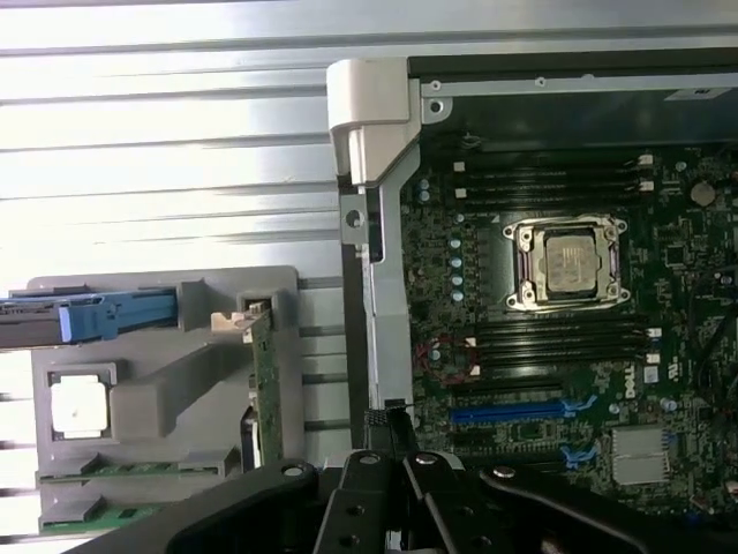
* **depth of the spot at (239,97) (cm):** 37
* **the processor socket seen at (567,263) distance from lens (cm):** 36
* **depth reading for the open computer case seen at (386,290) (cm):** 22
